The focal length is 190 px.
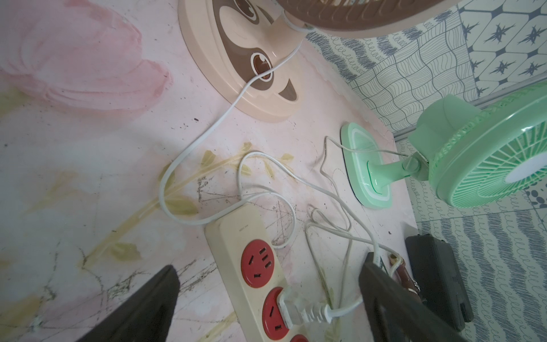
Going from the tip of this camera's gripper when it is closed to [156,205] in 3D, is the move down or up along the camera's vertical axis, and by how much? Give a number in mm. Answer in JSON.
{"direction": "up", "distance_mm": 20}

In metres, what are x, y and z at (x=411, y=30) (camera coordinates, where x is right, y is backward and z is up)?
(0.357, -0.481, 0.321)

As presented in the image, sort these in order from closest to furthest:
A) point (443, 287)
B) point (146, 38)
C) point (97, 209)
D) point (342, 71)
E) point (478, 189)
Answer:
1. point (97, 209)
2. point (146, 38)
3. point (478, 189)
4. point (443, 287)
5. point (342, 71)

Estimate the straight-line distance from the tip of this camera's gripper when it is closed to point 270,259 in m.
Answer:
0.092

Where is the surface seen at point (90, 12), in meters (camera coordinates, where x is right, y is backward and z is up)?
(-0.158, -0.168, 0.127)

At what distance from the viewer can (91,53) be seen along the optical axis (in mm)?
160

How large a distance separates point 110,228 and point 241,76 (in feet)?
0.637

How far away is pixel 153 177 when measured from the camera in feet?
0.539

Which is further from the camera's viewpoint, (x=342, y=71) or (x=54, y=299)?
(x=342, y=71)

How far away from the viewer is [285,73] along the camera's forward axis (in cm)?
31.1

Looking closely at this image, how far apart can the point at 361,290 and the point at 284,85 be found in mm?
274

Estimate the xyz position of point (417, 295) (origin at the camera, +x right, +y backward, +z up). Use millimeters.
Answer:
(306, -396, -250)

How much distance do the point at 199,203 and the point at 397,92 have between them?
730 mm

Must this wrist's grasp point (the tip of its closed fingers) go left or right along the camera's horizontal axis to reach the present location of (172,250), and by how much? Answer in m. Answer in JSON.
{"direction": "left", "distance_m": 0.081}

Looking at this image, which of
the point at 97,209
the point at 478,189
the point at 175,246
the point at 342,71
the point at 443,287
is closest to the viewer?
the point at 97,209

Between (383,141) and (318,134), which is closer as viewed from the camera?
(318,134)

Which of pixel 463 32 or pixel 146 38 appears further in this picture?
pixel 463 32

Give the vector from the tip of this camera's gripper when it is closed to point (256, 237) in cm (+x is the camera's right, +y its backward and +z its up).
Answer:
(-1.3, -8.6, -1.2)

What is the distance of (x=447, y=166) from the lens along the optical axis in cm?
29.5

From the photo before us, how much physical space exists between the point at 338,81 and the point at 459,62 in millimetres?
359

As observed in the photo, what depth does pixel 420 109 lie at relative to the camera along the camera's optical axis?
716 mm

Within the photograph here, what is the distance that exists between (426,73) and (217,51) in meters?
0.659

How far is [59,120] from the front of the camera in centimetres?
13.5

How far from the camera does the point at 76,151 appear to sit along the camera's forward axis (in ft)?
0.447

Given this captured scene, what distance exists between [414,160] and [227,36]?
40.2cm

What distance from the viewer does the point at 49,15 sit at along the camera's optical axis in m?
0.149

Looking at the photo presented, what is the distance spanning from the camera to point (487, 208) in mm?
592
